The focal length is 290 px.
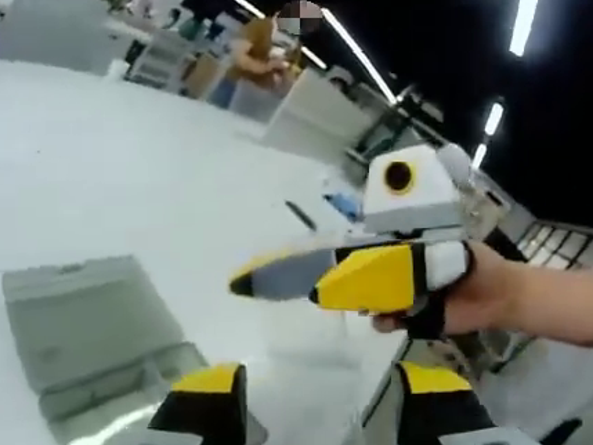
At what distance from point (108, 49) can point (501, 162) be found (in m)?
6.05

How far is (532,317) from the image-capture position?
0.609 feet

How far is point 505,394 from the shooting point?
159.7cm

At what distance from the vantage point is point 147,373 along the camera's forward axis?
0.719 ft

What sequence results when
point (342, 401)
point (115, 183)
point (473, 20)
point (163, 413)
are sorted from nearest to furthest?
point (163, 413)
point (342, 401)
point (115, 183)
point (473, 20)

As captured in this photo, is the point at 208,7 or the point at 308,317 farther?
the point at 208,7

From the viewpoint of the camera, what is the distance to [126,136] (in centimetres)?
57.2

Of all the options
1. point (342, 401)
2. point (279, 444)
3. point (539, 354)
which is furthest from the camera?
point (539, 354)

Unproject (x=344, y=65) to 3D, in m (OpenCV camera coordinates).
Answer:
(0.875, -3.014, 4.990)

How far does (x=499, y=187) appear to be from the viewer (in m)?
5.01

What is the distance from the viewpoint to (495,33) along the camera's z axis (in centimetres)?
210.1

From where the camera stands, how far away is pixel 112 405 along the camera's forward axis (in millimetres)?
183

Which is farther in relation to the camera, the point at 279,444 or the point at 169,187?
the point at 169,187

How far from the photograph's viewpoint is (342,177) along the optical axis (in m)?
1.53

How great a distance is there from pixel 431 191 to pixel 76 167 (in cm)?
51.5

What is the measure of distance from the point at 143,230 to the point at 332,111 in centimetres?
115.9

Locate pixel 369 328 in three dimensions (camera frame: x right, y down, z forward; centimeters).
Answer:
(14.2, 20.6, 53.4)

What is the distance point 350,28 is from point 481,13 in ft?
8.04

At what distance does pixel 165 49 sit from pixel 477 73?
375.4 centimetres

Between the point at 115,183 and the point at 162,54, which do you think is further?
the point at 162,54

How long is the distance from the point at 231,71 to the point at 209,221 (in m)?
1.23

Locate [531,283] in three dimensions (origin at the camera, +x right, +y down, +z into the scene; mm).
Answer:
(201, 50, 188)

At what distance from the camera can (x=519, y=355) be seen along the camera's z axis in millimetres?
1855
